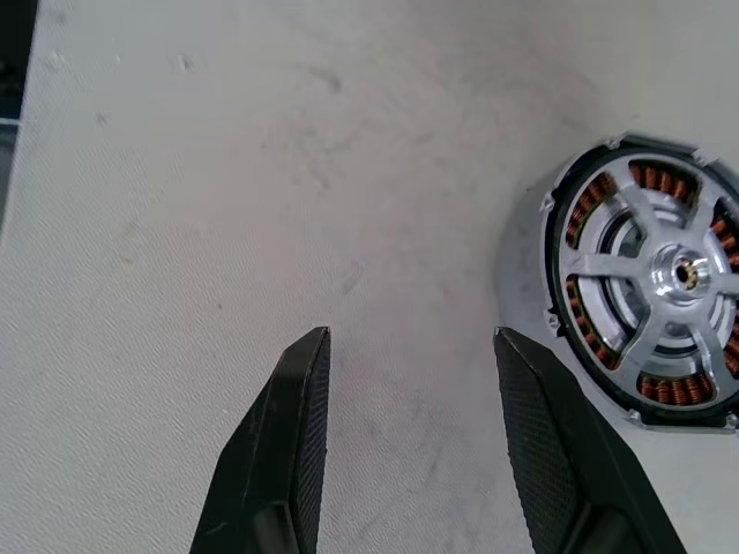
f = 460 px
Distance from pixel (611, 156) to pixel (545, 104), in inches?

I'd say 1.6 inches.

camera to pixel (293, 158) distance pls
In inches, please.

That's 5.8 inches.

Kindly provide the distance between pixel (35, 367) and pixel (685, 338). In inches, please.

~7.2 inches

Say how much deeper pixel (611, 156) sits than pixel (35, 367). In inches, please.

Roughly 1.4 inches farther from the camera.

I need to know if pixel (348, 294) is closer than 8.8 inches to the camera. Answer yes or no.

Yes

